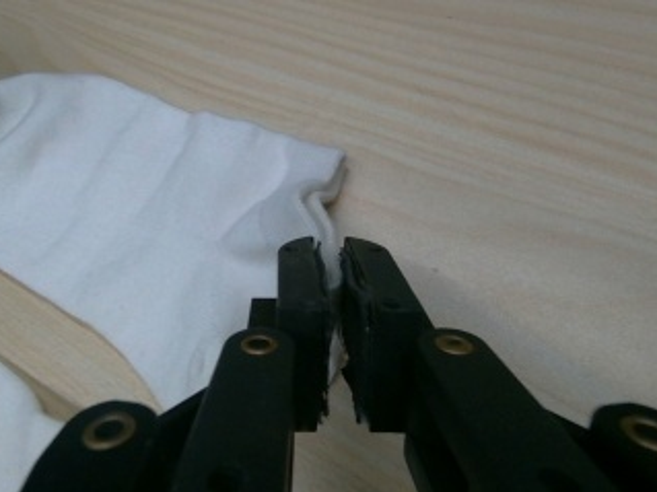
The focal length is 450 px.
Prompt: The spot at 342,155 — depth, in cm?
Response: It's about 14.1 cm away.

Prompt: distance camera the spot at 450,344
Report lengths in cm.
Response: About 7.1 cm from the camera.

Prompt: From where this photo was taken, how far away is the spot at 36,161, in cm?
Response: Close to 15.9 cm.

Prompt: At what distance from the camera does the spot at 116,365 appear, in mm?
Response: The camera is 127 mm from the spot at 116,365.

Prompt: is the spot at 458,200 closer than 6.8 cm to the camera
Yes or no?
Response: No.

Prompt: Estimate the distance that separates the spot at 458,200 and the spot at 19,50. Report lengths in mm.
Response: Estimated: 199 mm.

